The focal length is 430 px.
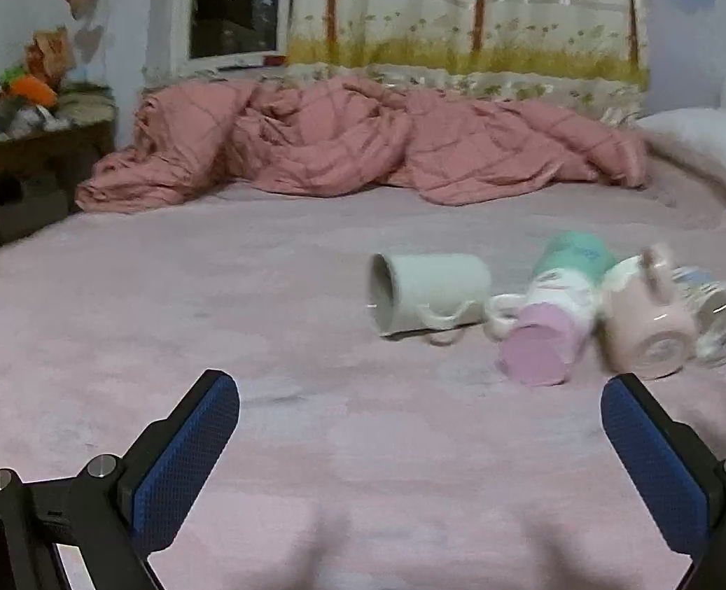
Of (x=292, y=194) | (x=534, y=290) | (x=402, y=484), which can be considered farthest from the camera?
(x=292, y=194)

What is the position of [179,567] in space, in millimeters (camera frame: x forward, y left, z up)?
(183, 103, -149)

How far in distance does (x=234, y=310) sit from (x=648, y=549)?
448 millimetres

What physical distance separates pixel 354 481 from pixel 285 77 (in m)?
1.33

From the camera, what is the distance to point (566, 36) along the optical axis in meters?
1.04

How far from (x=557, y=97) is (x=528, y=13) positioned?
0.29m

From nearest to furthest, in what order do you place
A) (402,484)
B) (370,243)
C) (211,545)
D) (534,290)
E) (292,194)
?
(211,545), (402,484), (534,290), (370,243), (292,194)

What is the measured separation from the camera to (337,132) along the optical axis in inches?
40.24

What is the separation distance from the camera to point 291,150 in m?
1.03

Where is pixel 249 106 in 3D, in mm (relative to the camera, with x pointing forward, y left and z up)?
(1079, 326, 509)

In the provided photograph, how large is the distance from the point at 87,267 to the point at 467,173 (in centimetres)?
86.1

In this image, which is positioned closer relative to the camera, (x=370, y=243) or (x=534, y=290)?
(x=534, y=290)

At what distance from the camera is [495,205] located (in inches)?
36.18

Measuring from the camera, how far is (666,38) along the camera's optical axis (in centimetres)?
104.5

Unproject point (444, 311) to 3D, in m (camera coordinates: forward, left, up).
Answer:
(0.404, -0.077, -0.016)

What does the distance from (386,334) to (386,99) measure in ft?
3.13

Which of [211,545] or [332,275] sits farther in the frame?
[332,275]

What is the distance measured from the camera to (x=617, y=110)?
1.14 m

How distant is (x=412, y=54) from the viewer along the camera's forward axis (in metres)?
1.20

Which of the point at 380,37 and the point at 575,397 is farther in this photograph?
the point at 380,37

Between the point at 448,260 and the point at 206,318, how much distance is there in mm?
270

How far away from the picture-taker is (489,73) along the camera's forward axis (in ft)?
3.92

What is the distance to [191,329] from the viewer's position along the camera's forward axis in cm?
43.2
